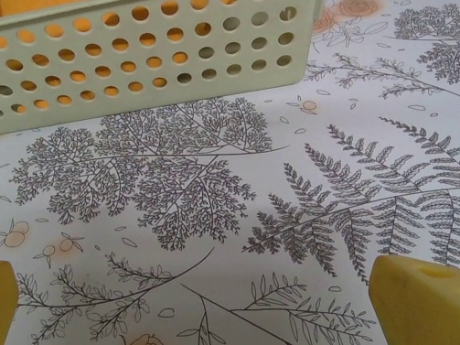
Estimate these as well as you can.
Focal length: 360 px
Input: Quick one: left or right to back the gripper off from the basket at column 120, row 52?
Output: right
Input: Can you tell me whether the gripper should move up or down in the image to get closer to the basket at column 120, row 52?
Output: up
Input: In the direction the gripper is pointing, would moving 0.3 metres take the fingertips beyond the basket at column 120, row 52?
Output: yes
